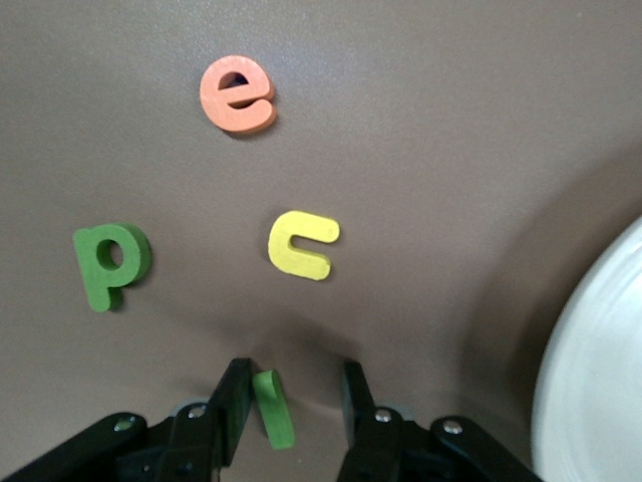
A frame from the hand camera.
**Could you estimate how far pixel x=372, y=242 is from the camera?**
147 mm

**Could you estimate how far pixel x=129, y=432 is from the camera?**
107 mm

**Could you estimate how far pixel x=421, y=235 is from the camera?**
146 mm

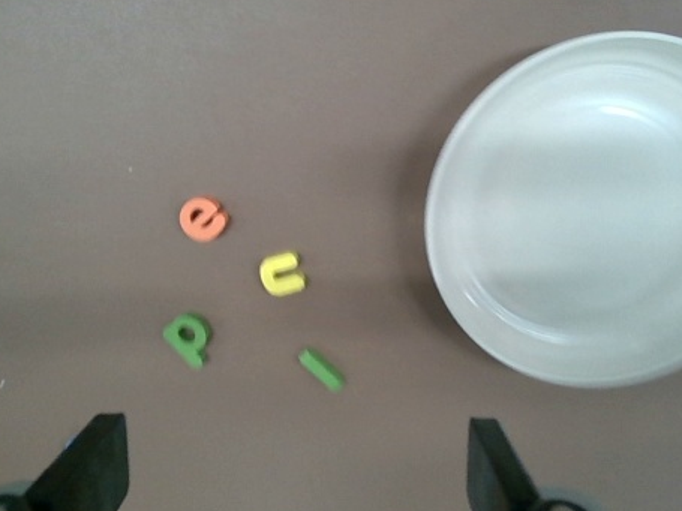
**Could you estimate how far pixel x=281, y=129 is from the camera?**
330 mm

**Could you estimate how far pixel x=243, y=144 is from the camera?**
333 mm

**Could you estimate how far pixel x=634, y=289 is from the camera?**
347 mm

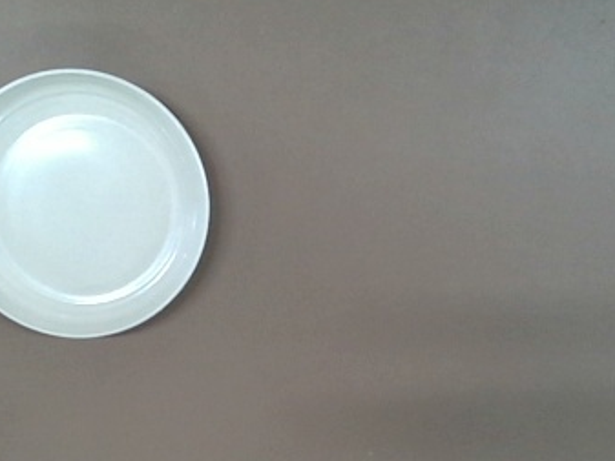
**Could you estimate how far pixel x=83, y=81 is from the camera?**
508 mm

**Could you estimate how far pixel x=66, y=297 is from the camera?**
535 mm

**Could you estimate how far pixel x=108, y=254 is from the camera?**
536 mm

